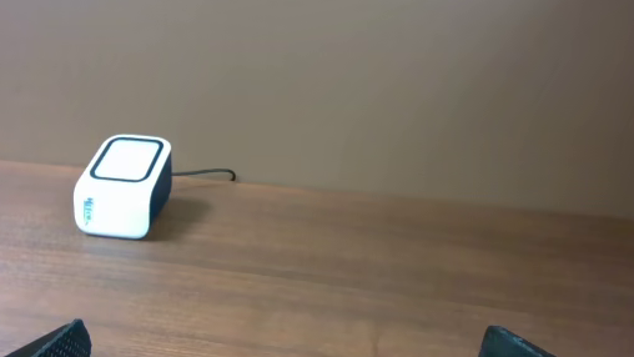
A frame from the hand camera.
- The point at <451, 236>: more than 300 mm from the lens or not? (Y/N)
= Y
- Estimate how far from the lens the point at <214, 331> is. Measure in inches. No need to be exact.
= 13
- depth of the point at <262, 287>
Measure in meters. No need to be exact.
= 0.40
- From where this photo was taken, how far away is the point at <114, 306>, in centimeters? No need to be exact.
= 35
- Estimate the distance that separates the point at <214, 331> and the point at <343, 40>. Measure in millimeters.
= 405
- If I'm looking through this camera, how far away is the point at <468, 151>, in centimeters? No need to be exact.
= 62
